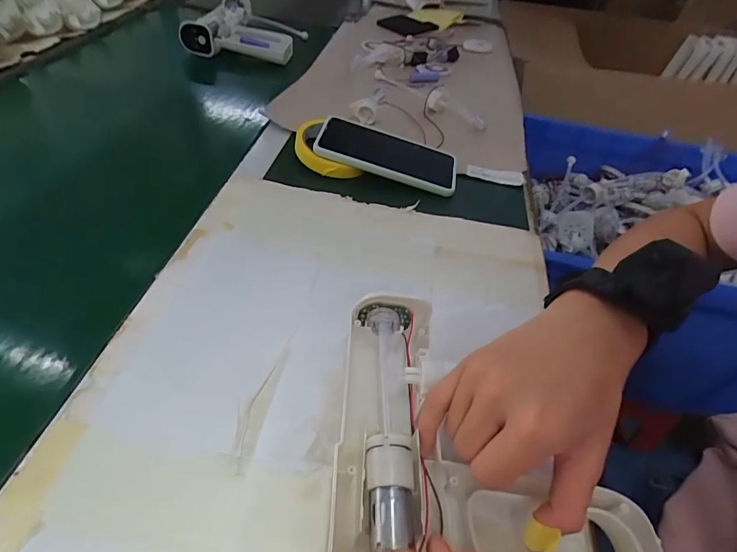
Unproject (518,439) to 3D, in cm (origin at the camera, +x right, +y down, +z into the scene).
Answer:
(7.1, 7.8, 19.9)

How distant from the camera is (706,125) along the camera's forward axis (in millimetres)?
1081

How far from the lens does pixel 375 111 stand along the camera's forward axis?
581 mm

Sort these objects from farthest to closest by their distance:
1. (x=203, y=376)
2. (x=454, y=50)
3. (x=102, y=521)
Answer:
1. (x=454, y=50)
2. (x=203, y=376)
3. (x=102, y=521)

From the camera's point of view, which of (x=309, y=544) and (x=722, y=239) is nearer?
(x=309, y=544)

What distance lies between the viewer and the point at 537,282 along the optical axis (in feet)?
1.288

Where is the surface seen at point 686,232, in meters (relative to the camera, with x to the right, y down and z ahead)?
(0.250, -0.034, 0.329)

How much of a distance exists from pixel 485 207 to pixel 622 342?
0.847 feet

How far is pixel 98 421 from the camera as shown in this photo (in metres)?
0.265

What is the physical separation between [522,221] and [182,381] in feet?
1.193

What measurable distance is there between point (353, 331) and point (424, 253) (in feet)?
0.438

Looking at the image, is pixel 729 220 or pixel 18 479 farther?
pixel 729 220

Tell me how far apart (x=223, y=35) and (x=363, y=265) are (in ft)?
2.219

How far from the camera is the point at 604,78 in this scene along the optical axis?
1.060 m

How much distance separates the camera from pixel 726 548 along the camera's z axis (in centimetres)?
28.4

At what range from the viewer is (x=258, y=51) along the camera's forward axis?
2.533ft

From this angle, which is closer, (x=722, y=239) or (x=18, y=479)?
(x=18, y=479)

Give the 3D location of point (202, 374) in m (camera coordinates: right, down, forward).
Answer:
(-0.118, 0.070, 0.297)

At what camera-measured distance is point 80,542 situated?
220 mm

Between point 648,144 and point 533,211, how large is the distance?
434 mm

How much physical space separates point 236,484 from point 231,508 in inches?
0.50

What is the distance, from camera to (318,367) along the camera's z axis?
31.5cm

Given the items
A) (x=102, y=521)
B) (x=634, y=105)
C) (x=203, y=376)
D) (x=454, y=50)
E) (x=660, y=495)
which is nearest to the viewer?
(x=102, y=521)
